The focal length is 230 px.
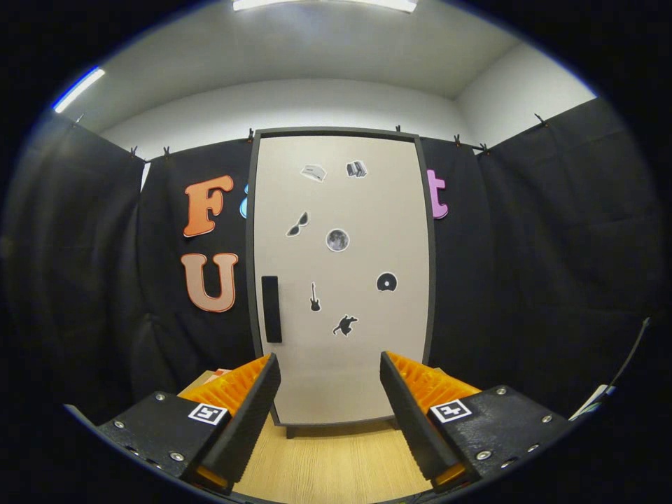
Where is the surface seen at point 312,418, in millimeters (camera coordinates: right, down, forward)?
(-44, 389, 349)

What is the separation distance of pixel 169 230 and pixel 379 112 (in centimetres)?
146.4

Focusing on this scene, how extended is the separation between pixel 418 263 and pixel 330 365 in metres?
0.266

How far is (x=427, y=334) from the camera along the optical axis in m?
0.390

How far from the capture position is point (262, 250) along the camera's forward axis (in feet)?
1.199

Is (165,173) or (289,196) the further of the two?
(165,173)

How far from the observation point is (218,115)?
1.126 m

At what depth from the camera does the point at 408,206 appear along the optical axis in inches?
15.97

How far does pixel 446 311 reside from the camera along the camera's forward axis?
1.031m

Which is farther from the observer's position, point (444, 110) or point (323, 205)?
point (444, 110)

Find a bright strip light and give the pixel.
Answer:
(388, 3)

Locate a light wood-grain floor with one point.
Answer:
(329, 462)

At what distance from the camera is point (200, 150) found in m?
0.972

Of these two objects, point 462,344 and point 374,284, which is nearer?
point 374,284

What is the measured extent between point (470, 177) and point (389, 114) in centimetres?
69.5

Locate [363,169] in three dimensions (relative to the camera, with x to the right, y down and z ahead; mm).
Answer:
(52, -178, 402)

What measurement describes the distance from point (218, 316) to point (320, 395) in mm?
725

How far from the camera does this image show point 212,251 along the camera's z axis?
35.99 inches

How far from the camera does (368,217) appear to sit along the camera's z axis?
396 mm
